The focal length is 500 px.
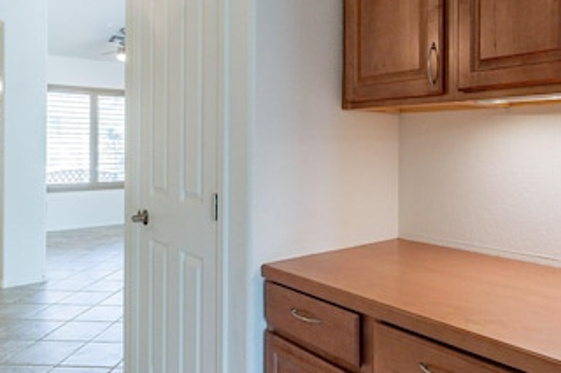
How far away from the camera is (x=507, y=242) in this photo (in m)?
1.63

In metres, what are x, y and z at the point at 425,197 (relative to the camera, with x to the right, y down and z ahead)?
(0.56, 0.04, 1.89)

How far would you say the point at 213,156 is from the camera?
1766 mm

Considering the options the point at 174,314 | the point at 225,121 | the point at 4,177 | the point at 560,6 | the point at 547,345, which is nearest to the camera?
the point at 547,345

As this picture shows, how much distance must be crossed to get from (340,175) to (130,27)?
1.31 meters

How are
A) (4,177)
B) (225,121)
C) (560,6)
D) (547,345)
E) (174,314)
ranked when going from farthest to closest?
(4,177), (174,314), (225,121), (560,6), (547,345)

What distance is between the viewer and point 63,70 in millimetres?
7331

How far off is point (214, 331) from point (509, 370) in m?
1.08

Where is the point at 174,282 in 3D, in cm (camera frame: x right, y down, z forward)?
(-41, 37, 210)

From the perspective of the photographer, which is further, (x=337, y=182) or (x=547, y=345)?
(x=337, y=182)

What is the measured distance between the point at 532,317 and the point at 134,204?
5.98ft

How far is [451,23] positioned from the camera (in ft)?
4.55

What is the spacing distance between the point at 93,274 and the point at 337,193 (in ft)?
13.1

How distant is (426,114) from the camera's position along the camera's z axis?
6.08ft

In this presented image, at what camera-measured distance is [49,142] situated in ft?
24.1

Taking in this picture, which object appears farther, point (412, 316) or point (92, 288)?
point (92, 288)

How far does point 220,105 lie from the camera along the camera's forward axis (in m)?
1.70

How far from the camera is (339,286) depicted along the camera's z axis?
4.47 ft

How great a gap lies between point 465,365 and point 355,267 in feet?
1.86

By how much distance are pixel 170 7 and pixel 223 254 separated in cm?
102

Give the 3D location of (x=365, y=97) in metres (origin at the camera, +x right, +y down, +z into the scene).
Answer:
(0.29, -0.31, 1.68)

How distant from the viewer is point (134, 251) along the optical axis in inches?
97.2

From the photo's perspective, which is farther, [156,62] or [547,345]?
[156,62]
